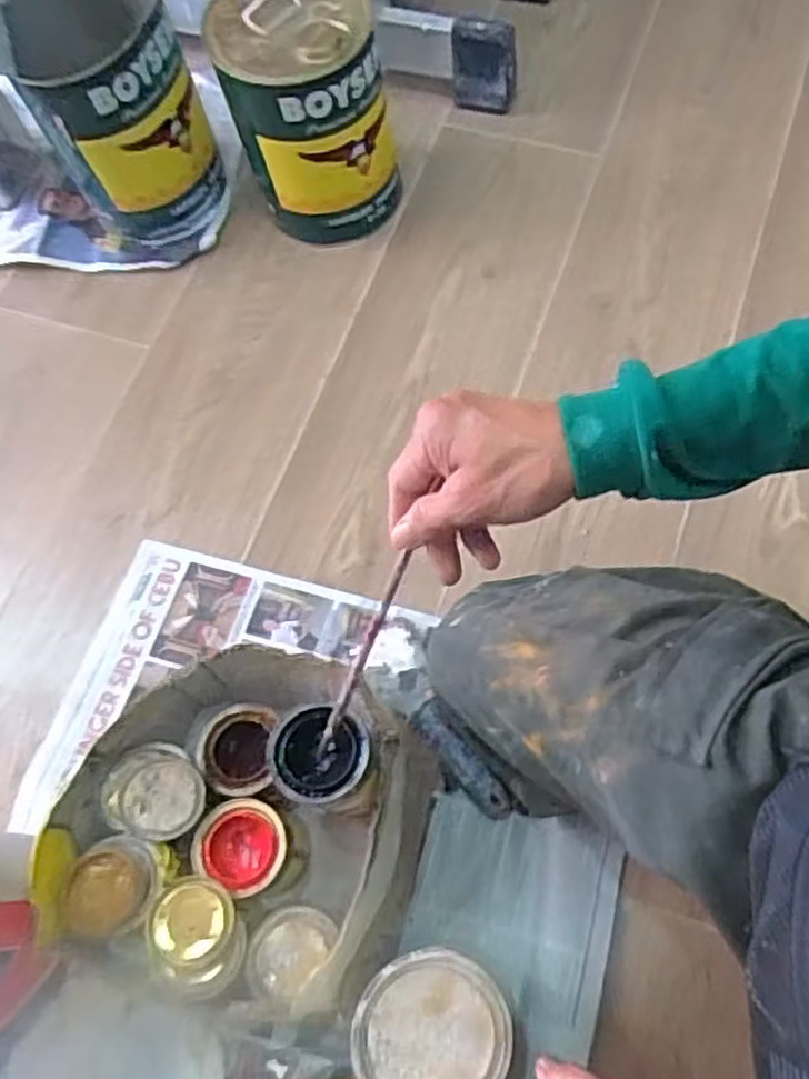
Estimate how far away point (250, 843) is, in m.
0.623
